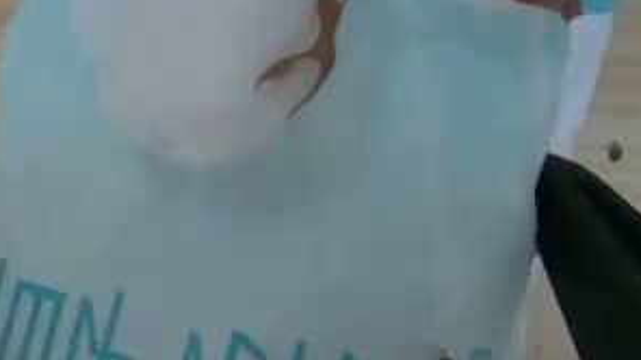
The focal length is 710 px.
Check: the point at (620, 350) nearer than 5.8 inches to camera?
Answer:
yes
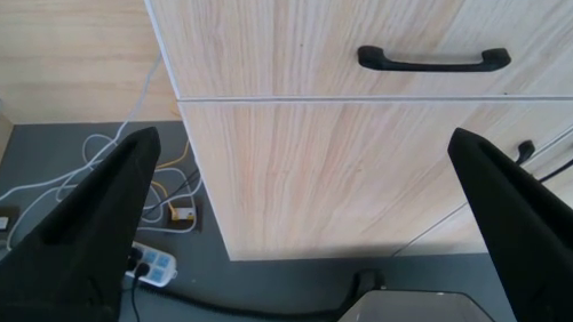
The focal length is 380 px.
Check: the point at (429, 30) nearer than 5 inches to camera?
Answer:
no
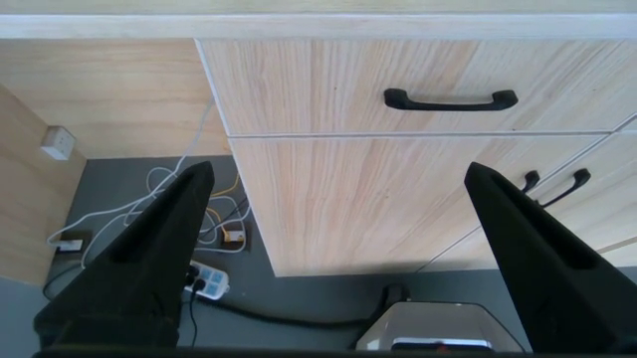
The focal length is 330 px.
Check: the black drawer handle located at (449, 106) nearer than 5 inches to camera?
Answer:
no
